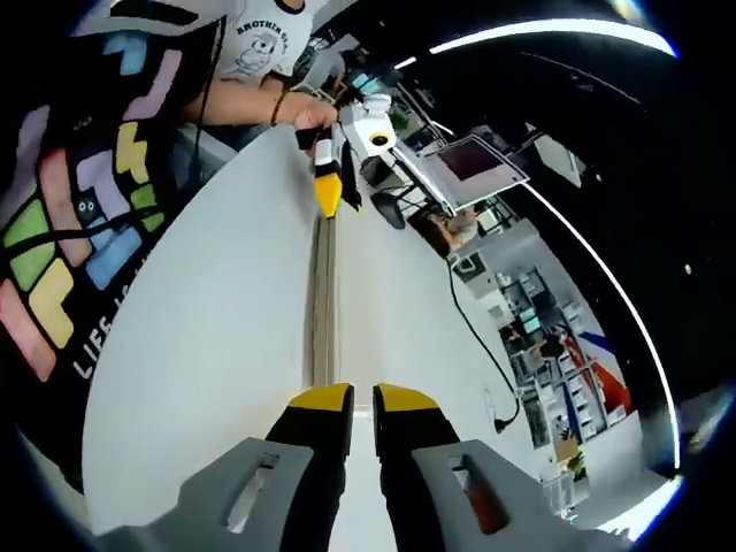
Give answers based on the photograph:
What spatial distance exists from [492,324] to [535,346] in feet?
12.484

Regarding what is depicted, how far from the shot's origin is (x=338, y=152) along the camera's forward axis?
0.887 feet

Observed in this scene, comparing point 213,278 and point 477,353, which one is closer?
point 213,278

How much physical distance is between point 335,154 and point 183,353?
0.251 m

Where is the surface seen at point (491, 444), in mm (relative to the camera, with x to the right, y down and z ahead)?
(240, 323, 332)

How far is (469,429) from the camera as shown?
30.2cm

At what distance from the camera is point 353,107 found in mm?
274

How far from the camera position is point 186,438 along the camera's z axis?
0.250 feet

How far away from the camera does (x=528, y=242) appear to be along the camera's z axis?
4460 mm

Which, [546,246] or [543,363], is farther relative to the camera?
[546,246]

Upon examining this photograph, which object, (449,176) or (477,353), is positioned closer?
(477,353)

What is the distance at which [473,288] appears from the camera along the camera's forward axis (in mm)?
3216

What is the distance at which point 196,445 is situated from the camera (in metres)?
0.078

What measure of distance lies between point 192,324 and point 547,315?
4.135 m

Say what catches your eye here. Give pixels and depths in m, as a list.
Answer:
- table (207, 345): 0.117 m
- monitor (466, 161): 0.664 m
- case (322, 299): 0.208 m

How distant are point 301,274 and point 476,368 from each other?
45.6cm

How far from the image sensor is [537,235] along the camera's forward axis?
4385 millimetres

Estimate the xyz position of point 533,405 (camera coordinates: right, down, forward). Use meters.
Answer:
(2.328, 1.811, 2.416)
